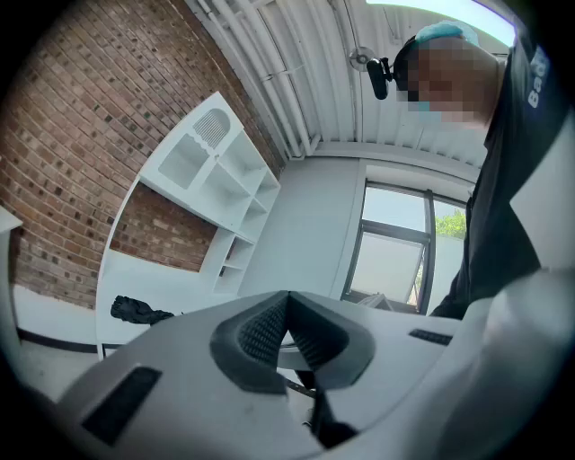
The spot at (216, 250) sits 975 mm from the camera.
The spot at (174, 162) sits 511 mm from the camera.
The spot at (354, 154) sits 1593 mm from the camera.
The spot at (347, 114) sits 1329 mm from the camera.
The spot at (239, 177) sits 1164 mm from the camera.
